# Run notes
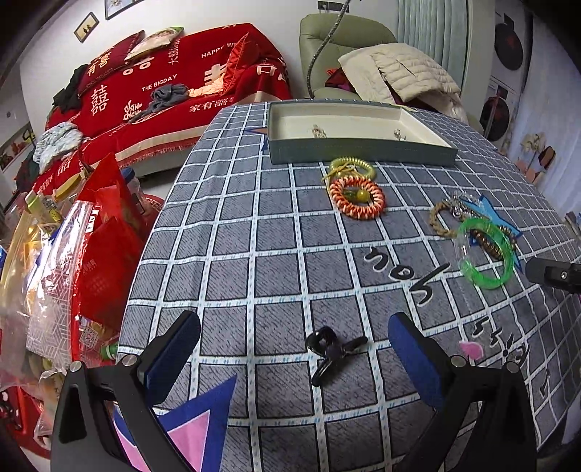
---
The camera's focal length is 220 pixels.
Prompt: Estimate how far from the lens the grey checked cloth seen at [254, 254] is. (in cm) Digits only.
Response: 18.3

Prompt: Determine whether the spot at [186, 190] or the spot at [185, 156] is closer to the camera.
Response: spot at [186, 190]

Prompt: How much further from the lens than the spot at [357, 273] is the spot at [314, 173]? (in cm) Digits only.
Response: 9.0

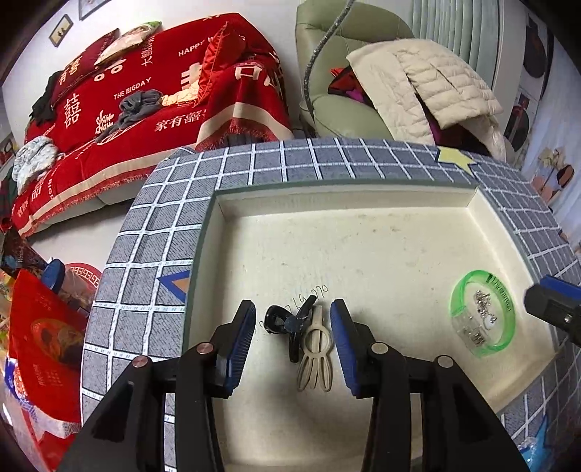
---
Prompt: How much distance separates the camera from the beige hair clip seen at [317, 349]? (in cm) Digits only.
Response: 12.9

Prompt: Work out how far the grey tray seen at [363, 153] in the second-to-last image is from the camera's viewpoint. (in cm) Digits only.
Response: 26.5

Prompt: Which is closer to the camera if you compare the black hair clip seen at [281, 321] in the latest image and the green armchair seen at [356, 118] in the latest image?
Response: black hair clip

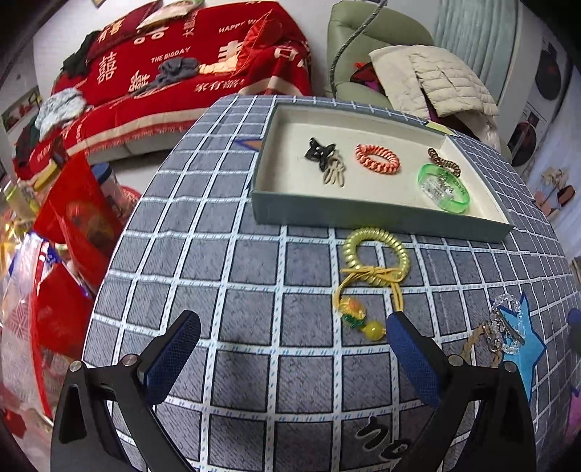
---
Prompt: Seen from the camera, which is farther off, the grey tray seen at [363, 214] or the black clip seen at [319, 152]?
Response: black clip

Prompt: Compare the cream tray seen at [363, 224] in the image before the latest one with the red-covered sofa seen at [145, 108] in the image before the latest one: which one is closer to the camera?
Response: cream tray

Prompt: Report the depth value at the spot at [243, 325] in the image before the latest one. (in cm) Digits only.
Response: 8.8

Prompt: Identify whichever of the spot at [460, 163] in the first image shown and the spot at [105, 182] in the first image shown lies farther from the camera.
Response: spot at [105, 182] in the first image shown

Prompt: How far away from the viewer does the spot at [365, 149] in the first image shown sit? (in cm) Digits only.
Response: 26.0

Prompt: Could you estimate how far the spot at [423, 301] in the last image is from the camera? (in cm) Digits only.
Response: 14.9

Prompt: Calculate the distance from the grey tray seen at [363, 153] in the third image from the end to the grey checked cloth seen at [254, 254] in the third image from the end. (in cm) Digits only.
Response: 19.8

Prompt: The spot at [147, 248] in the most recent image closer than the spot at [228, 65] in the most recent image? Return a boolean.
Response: True

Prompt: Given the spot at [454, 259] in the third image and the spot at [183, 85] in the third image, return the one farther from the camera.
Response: spot at [183, 85] in the third image

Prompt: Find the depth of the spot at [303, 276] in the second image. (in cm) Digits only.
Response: 16.6

